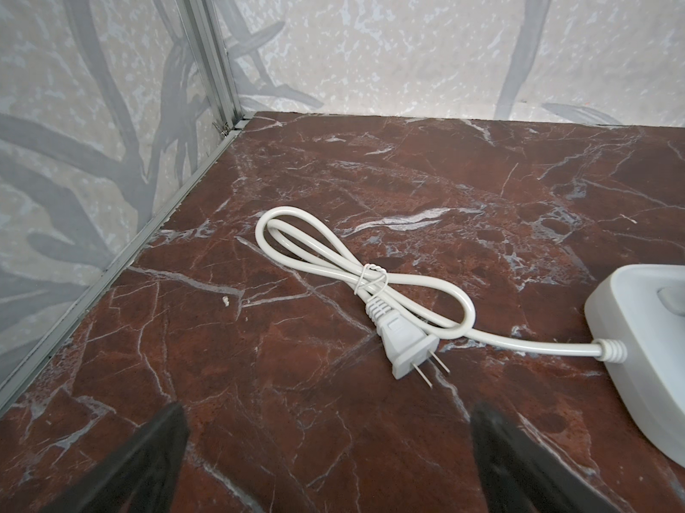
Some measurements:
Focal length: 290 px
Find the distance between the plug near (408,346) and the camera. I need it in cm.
Approx. 16.5 cm.

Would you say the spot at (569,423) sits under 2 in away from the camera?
No.

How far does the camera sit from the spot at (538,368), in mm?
Approx. 172 mm.

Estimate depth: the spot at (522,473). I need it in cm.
Approx. 7.2 cm.

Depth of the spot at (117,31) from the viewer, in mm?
Approx. 281 mm.

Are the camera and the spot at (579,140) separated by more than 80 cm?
No.

